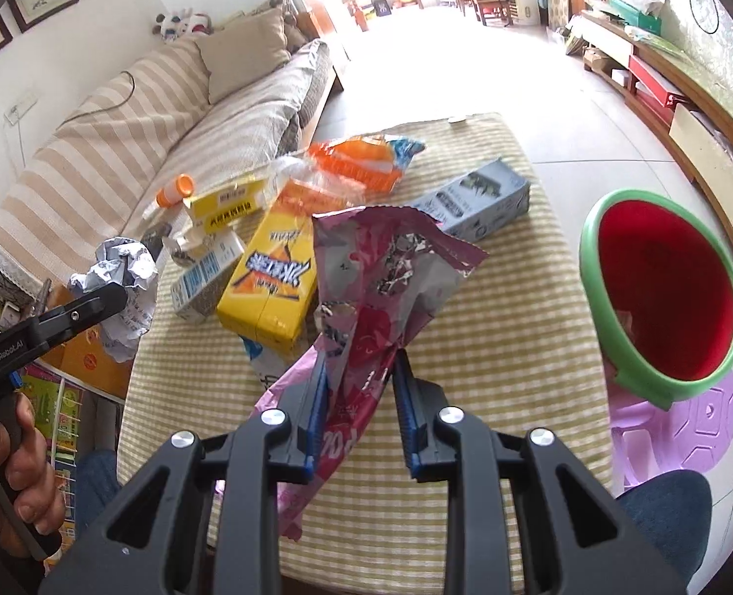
(1) Estimate how far from the lens the yellow drink carton located at x=271, y=284 is. (in millimetres)
Solution: Approx. 197 mm.
(2) Determine whether the orange wrapper located at x=360, y=161 is positioned farther from the camera than the pink foil snack bag located at x=389, y=279. Reply YES or NO.
Solution: YES.
(3) How distant is the grey-blue box located at x=478, y=200 from the orange wrapper located at x=360, y=161? (in millimetres)
Solution: Approx. 133 mm.
(4) Looking at this photo, what's the depth of the surface at x=341, y=177? (in millimetres)
Solution: Approx. 306 mm.
(5) Report the depth value at the grey-blue box located at x=478, y=200. (in millimetres)
Solution: Approx. 235 mm.
